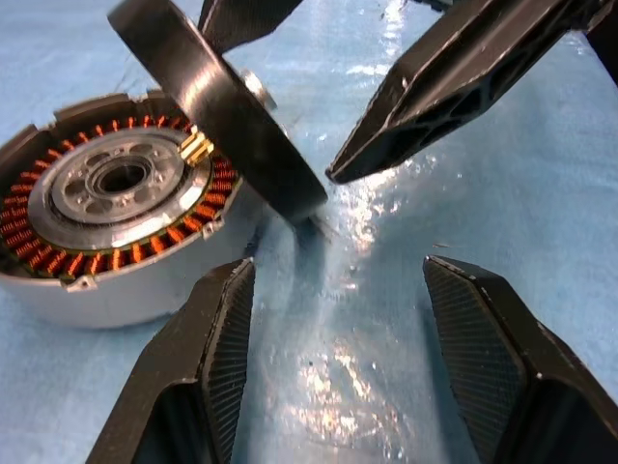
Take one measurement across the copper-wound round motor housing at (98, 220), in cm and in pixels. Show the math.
Actual size ≈ 6.3 cm
Opposite edges: (9, 293), (178, 156)
Size in the image = sqrt((178 - 9)^2 + (293 - 156)^2) = 218 px
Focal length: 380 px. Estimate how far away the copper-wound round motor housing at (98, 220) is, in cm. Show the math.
Depth = focal length * actual size / size in the image = 380 * 6.3 / 218 = 11.0 cm
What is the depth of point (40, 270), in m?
0.106
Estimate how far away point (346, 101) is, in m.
0.209
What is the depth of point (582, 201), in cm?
15.5
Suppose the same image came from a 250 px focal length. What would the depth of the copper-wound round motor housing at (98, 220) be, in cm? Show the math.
Depth = focal length * actual size / size in the image = 250 * 6.3 / 218 = 7.2 cm
